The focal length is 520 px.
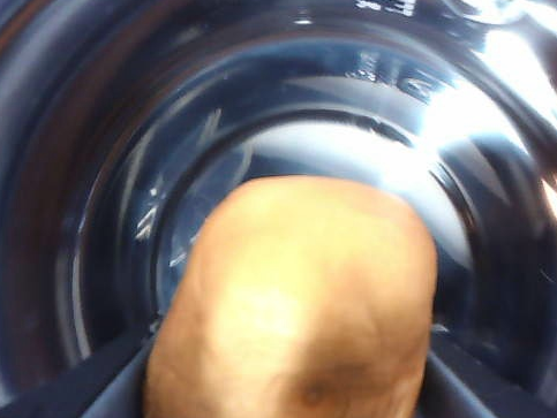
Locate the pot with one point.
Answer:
(50,181)

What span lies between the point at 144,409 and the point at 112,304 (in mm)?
85

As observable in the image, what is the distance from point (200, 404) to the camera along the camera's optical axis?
83mm

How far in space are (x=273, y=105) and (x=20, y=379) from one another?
0.108m

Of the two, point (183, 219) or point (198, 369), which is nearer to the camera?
point (198, 369)

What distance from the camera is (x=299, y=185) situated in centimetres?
9.8

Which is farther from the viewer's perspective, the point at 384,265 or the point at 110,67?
the point at 110,67

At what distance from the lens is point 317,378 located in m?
0.080

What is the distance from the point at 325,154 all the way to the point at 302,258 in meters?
0.092

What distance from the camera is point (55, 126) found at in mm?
140

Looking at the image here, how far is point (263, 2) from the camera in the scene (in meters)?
0.139

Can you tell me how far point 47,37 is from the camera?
0.412 feet

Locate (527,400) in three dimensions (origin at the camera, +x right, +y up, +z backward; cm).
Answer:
(3.7, -2.8, -7.6)

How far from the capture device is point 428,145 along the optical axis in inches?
6.56

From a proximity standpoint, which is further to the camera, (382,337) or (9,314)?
(9,314)

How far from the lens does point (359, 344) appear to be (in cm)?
8.3

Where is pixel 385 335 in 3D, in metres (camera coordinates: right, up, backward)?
(0.018, -0.021, -0.085)

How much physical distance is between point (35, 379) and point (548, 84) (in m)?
0.151

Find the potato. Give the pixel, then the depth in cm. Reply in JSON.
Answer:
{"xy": [291, 332], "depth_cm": 8.2}
